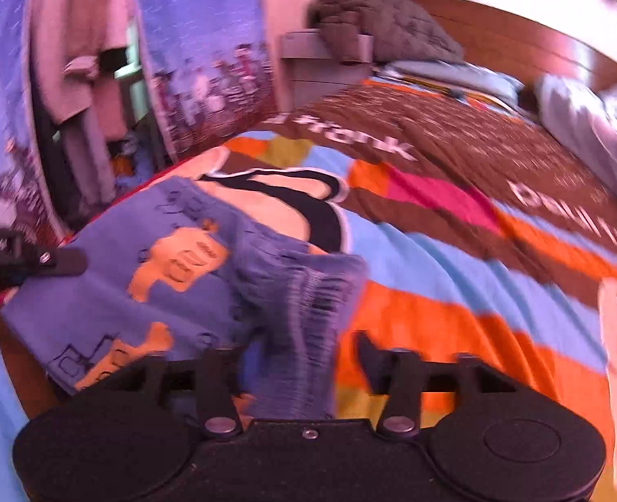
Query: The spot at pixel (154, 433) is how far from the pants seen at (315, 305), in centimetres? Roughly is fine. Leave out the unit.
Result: 10
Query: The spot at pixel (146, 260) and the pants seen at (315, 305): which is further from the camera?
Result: spot at pixel (146, 260)
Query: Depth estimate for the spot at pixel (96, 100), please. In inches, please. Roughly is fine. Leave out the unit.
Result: 24
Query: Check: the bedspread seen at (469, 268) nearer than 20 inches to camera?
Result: yes
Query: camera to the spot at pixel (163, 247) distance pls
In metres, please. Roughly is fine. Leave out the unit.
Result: 0.18
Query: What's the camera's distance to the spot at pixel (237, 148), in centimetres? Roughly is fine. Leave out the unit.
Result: 41
